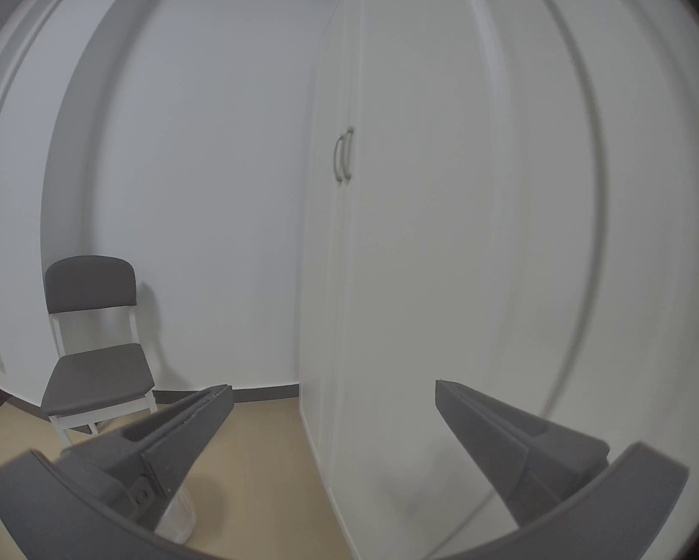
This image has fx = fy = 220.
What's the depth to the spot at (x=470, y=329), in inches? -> Looks like 6.9 inches.
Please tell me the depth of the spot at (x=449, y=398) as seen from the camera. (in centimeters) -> Around 8.3 centimeters.
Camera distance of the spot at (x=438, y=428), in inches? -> Close to 7.8 inches.
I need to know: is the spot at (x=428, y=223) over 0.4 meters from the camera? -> no
